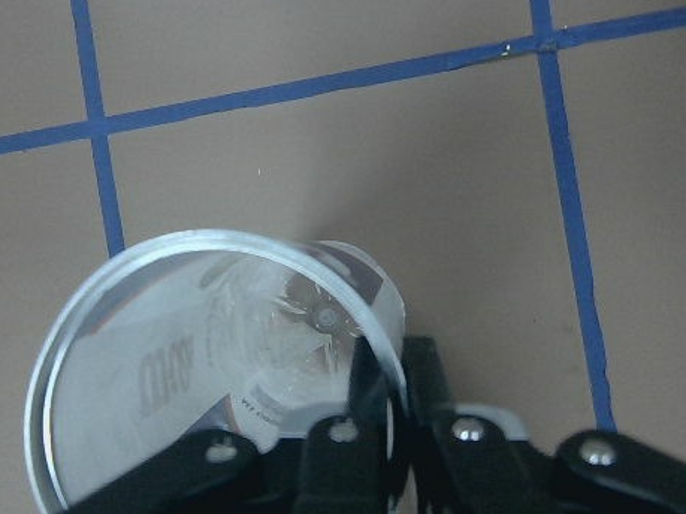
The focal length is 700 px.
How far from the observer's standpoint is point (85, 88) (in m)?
0.377

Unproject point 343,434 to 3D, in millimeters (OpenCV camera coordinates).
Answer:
(0, 29, 117)

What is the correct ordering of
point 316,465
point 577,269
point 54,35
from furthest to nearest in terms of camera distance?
point 54,35
point 577,269
point 316,465

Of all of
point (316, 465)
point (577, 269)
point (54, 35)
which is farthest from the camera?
point (54, 35)

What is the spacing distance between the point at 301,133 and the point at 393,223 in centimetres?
6.8

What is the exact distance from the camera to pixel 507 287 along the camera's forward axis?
0.355 meters

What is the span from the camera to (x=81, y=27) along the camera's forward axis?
37.6 centimetres

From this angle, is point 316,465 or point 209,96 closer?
point 316,465

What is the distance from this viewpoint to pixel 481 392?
35.8 centimetres

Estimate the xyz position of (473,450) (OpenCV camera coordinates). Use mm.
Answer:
(20, 30, 111)

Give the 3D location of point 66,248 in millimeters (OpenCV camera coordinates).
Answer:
(-150, -5, 380)

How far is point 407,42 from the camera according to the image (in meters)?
0.356

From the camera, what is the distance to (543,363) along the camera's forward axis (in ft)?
1.160

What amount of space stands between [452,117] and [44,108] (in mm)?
222

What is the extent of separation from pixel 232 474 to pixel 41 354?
10.2cm

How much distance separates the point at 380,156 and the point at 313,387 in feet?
0.430

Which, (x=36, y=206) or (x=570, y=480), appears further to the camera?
(x=36, y=206)

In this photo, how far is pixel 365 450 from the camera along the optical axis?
112 millimetres

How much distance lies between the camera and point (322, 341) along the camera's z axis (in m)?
0.284

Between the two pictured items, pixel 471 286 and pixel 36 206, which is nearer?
pixel 471 286

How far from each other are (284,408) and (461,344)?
0.389 ft

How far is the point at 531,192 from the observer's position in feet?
1.154

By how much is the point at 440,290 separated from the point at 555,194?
7.5 cm
